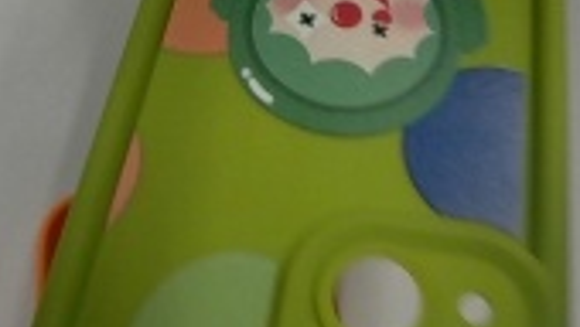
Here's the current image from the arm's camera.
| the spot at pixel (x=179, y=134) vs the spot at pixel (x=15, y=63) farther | The spot at pixel (x=15, y=63). |
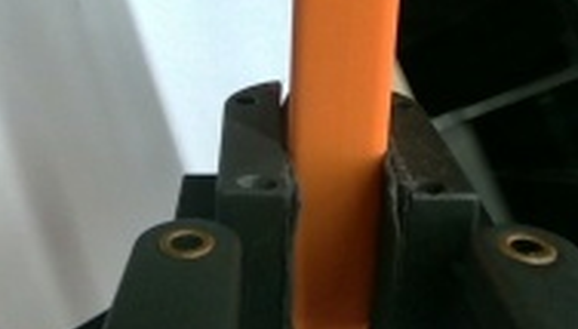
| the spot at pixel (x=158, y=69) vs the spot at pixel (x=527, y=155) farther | The spot at pixel (x=527, y=155). |
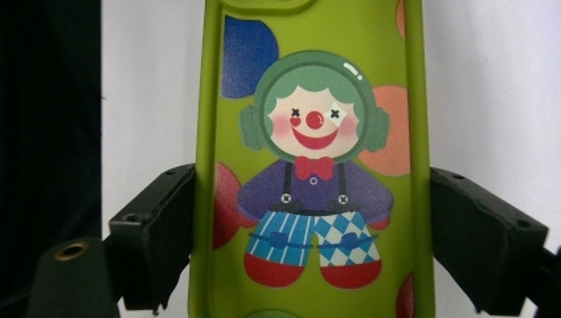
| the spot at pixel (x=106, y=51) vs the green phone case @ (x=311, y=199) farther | The spot at pixel (x=106, y=51). |
